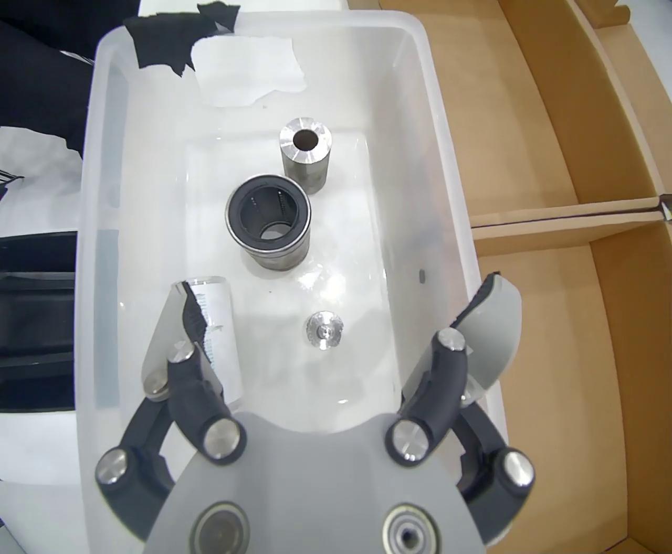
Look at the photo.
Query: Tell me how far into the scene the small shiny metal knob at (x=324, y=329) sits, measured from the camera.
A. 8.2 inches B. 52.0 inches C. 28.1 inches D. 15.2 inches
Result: A. 8.2 inches
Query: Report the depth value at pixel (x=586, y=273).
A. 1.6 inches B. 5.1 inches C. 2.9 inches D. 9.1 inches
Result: D. 9.1 inches
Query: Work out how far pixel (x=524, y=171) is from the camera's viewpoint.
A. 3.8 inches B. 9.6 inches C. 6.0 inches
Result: B. 9.6 inches
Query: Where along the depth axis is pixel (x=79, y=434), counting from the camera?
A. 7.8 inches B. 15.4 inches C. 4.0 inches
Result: C. 4.0 inches
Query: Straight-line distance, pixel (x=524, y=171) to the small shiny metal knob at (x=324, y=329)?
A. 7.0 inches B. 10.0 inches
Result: B. 10.0 inches
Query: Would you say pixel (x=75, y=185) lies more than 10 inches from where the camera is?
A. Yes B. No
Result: A. Yes
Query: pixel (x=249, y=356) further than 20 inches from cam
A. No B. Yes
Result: A. No
